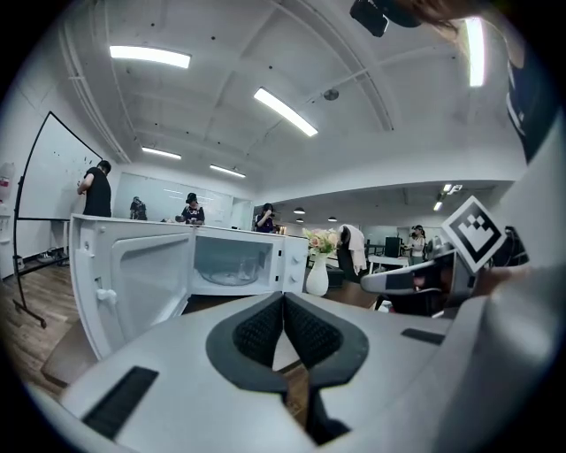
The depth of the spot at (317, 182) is 12 ft.
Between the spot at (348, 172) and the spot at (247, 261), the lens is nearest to the spot at (247, 261).
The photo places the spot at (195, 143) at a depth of 12 ft.
